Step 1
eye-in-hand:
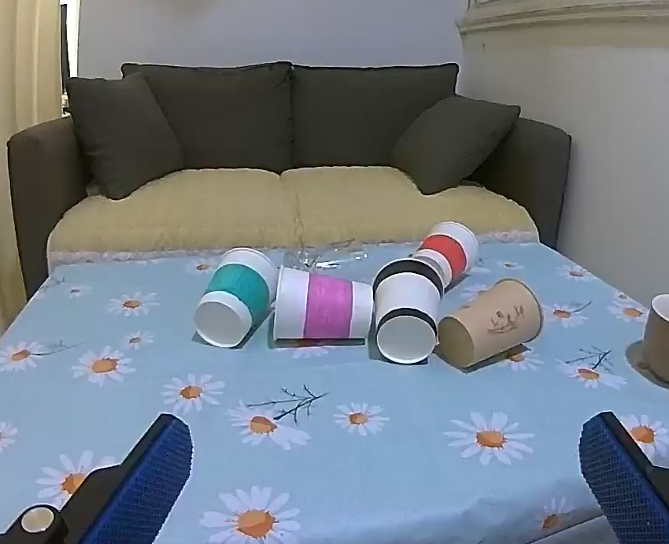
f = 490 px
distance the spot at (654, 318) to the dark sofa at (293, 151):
49.8 inches.
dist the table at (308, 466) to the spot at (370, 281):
13.1 inches.
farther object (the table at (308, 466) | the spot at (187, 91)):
The spot at (187, 91).
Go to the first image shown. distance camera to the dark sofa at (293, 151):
59.1 inches.
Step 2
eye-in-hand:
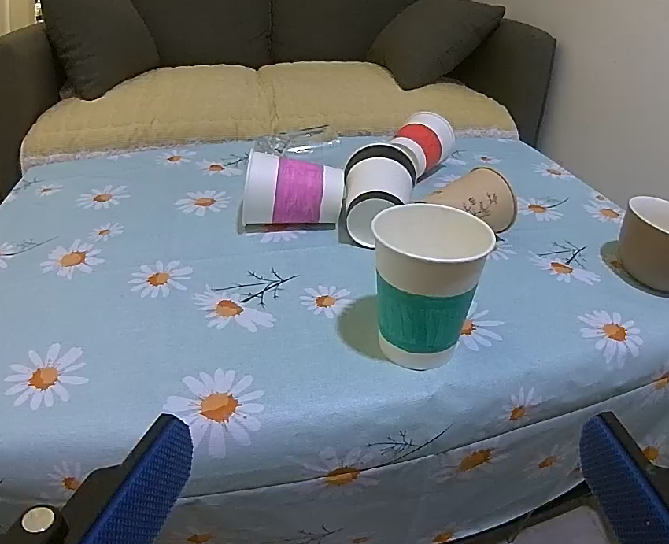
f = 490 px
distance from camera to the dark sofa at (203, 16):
48.9 inches.
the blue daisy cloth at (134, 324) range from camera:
13.5 inches.
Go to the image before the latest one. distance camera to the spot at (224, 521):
10.5 inches.
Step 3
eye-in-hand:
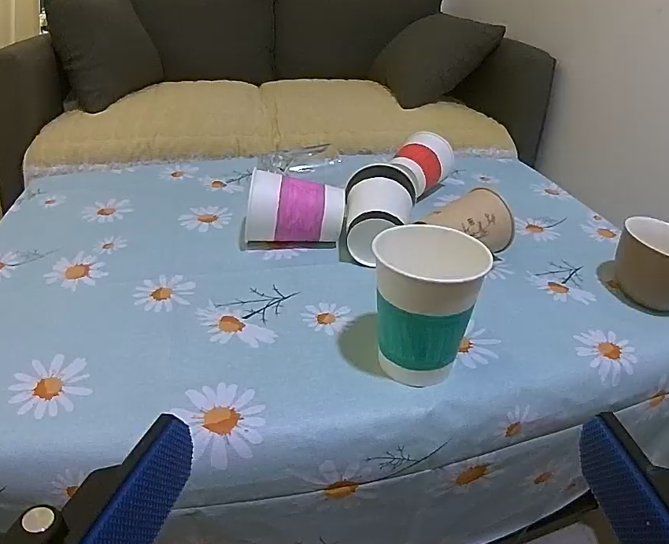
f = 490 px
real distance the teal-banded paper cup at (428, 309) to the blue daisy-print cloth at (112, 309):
10.2 inches.
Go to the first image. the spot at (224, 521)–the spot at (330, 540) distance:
2.6 inches.
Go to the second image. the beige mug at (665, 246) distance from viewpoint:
14.5 inches.
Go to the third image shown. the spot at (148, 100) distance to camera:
42.3 inches.
